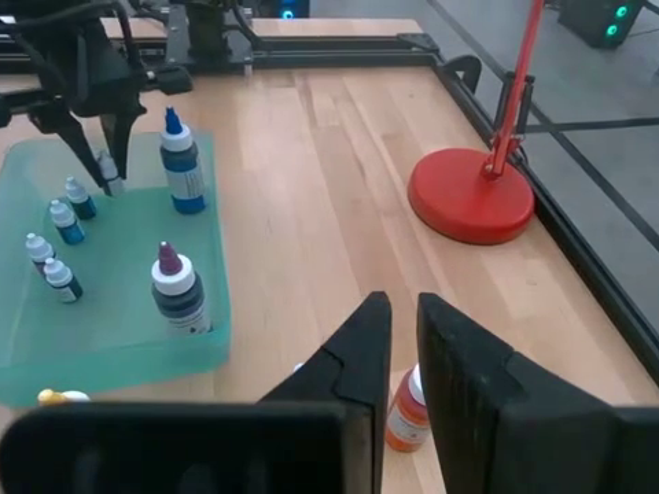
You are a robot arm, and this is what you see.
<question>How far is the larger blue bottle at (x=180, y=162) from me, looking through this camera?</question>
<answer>43.6 centimetres</answer>
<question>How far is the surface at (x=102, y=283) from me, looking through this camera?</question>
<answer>42.0 centimetres</answer>
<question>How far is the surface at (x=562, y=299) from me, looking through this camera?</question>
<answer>43.8 centimetres</answer>
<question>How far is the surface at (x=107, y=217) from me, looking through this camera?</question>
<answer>47.5 centimetres</answer>
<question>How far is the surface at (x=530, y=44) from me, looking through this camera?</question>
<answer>47.2 centimetres</answer>
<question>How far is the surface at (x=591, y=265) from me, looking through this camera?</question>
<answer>45.0 centimetres</answer>
